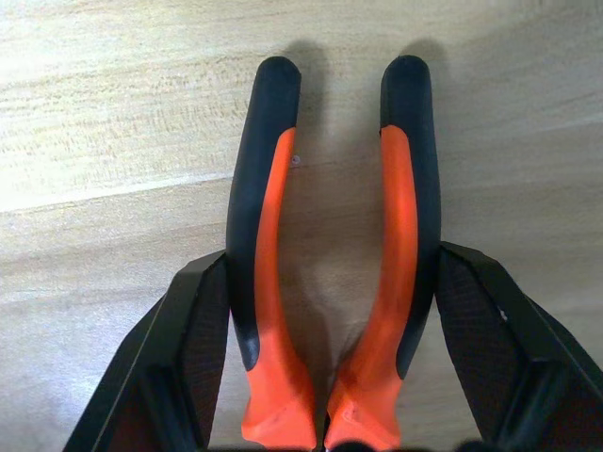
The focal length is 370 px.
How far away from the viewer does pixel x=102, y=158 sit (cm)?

10.9 cm.

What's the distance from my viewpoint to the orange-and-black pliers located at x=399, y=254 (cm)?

9.0 cm.

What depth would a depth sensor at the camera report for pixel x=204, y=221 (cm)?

11.0 cm.

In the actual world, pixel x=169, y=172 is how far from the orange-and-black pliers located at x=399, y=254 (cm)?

6.9 cm.

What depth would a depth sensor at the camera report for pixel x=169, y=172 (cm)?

10.9 cm.

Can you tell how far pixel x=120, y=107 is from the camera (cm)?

10.8 cm.

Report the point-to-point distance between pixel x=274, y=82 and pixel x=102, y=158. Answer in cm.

5.7 cm.

